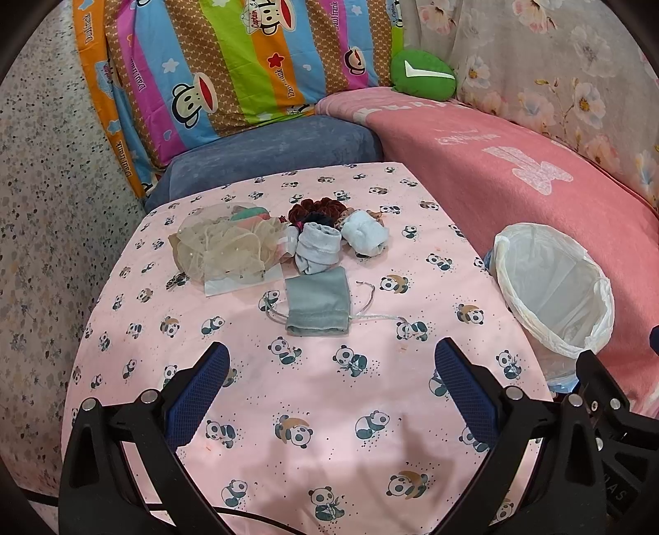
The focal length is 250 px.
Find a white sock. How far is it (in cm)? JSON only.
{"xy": [365, 237], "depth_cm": 31.0}
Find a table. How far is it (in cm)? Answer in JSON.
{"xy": [288, 473], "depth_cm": 16.9}
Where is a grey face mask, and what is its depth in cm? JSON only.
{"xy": [319, 303], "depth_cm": 28.3}
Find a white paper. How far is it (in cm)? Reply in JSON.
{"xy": [243, 284], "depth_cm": 33.1}
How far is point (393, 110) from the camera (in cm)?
78.2
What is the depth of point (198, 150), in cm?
82.5
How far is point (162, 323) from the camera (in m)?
0.295
